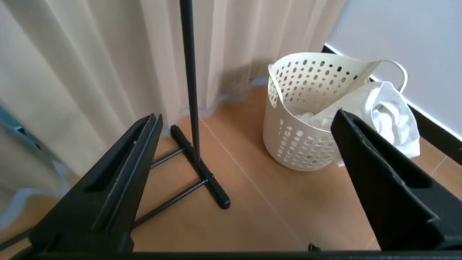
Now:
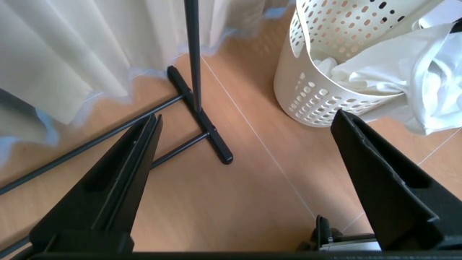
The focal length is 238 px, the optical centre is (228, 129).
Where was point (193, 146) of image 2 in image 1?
[192, 192]
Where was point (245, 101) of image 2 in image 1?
[239, 152]
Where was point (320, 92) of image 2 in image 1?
[298, 134]
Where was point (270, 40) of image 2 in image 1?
[257, 102]
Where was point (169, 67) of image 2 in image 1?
[172, 126]
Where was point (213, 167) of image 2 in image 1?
[212, 212]
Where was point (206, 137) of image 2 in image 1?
[205, 184]
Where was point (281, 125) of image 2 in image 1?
[273, 171]
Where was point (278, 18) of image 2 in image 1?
[262, 85]
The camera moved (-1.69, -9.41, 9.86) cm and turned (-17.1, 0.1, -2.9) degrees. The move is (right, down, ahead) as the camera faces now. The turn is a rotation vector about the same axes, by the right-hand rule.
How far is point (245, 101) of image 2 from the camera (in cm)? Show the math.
Same point in image 1: (239, 152)
Lens distortion: small
Corrected for the turn = (239, 152) rotated by (17.1, -0.1, 2.9) degrees = (239, 81)
Disparity in y = 81 - 101 = -20 px
Pixels from centre = 81 - 129 = -48 px
Depth = (focal length * move down - pixels from centre * move ahead) / disparity = (238 * (-9.41) - (-48) * 9.86) / (-20) = (-2239.58 - (-473.28)) / (-20) = -1766.3 / (-20) = 88.3 cm
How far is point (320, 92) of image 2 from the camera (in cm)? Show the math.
Same point in image 1: (298, 134)
Lens distortion: small
Corrected for the turn = (298, 134) rotated by (17.1, -0.1, 2.9) degrees = (302, 65)
Disparity in y = 65 - 92 = -27 px
Pixels from centre = 65 - 129 = -64 px
Depth = (focal length * move down - pixels from centre * move ahead) / disparity = (238 * (-9.41) - (-64) * 9.86) / (-27) = (-2239.58 - (-631.04)) / (-27) = -1608.54 / (-27) = 59.6 cm
